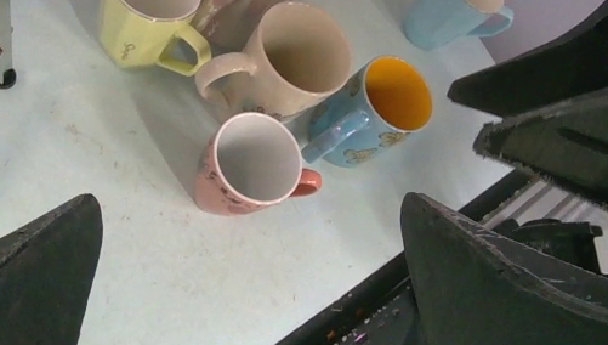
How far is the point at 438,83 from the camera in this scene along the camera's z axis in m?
0.72

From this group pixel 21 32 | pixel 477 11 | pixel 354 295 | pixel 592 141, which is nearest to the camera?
pixel 592 141

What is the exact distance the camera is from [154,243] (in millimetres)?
473

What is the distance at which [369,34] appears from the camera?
2.270 feet

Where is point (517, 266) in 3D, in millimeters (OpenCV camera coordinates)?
(37, 16, 96)

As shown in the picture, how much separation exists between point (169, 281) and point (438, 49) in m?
0.50

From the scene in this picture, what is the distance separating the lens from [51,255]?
0.11 m

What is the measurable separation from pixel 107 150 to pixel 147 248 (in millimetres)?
100

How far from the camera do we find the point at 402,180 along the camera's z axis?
640mm

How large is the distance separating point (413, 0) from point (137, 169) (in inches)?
18.91

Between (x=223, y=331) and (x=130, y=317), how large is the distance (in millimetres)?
86

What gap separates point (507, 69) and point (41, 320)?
29.8cm

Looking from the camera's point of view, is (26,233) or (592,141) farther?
(592,141)

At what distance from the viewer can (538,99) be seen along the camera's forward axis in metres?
0.33

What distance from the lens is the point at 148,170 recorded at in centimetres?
49.1

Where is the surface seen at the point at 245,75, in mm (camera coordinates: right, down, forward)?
(-52, -84, 449)

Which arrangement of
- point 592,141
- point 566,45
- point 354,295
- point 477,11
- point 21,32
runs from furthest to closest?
point 477,11, point 354,295, point 21,32, point 566,45, point 592,141

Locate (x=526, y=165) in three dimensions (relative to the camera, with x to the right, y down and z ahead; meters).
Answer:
(0.101, -0.004, 0.250)

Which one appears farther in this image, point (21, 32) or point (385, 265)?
point (385, 265)

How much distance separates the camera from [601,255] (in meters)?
0.52

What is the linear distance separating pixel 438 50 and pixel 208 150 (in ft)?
1.46

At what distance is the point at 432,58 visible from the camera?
73.5 cm
